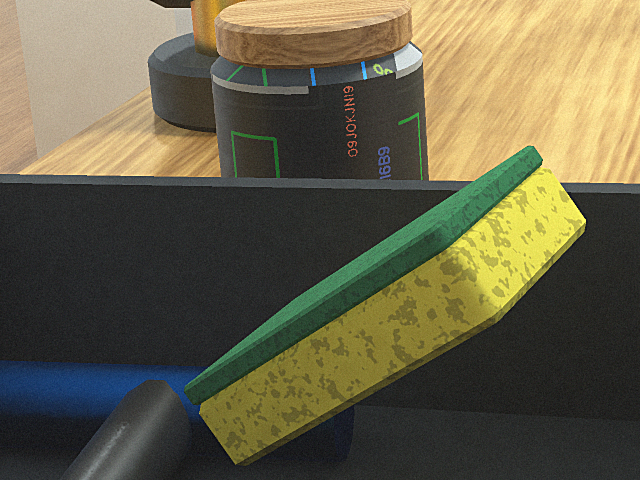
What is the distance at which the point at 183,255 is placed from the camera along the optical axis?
481 mm

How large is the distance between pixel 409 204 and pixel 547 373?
0.066m

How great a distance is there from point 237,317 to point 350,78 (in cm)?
10.5

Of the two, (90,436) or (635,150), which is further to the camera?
(635,150)

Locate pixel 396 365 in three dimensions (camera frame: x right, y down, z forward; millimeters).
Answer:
(18, 29, 359)

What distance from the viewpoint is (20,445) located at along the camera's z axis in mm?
464

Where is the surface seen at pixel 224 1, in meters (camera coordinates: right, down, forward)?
(-0.050, -0.126, 0.806)

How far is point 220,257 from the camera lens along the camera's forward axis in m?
0.477

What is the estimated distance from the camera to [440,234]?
341mm

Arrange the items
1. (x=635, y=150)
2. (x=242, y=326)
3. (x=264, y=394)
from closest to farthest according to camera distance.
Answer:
(x=264, y=394) → (x=242, y=326) → (x=635, y=150)

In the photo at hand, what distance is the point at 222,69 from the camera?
0.559 metres

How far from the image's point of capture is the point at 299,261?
470mm

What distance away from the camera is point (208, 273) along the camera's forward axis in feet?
1.576

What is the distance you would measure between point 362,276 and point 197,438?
112mm

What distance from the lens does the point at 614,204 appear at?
43.6cm

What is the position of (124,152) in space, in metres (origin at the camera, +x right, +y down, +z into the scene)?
(-0.101, -0.045, 0.787)

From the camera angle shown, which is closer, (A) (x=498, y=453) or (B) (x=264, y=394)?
(B) (x=264, y=394)

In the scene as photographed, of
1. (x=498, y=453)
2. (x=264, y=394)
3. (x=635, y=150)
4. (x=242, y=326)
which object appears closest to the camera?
(x=264, y=394)

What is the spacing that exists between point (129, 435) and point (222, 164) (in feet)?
0.581

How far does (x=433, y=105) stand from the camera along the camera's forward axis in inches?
32.65

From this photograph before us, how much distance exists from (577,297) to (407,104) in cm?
13.2

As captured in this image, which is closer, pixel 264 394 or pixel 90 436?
pixel 264 394

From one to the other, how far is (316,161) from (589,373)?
13.8 cm
